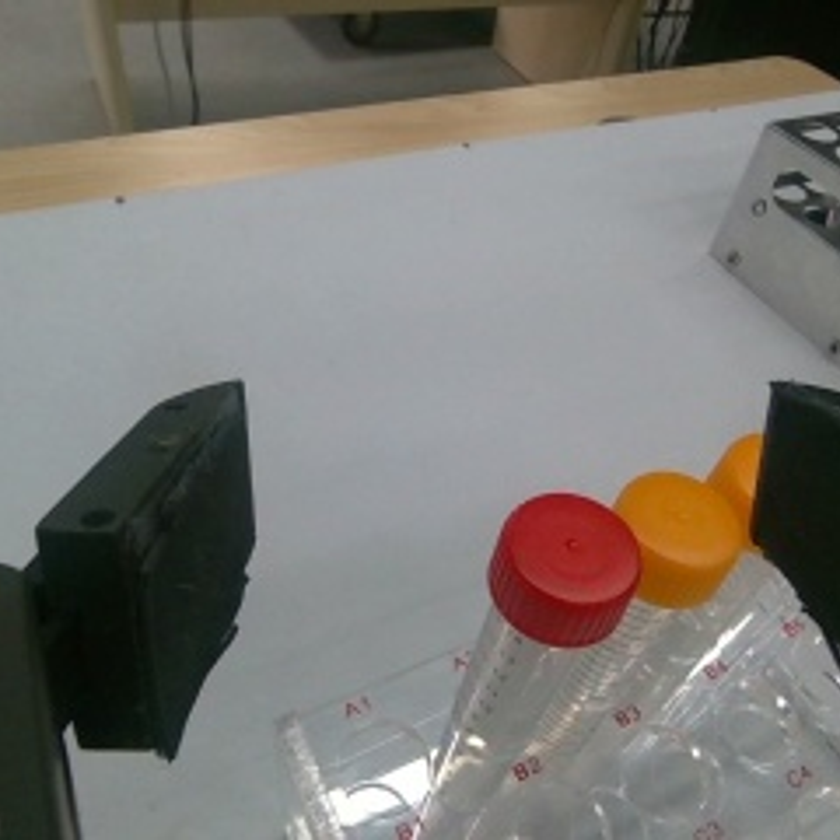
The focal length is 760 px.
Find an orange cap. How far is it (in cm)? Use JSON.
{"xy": [680, 519], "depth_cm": 12.3}
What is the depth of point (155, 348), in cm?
30.8
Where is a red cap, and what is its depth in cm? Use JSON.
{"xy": [565, 568], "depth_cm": 10.7}
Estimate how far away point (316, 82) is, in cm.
206.6
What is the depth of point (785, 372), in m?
0.342
